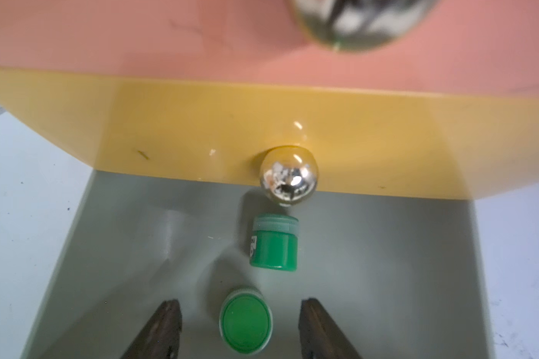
Before I do anything, I need to know how wide the green-lidded paint can located at (247, 319) is. (Unit: millimeters) A rough figure will do.
About 34 mm
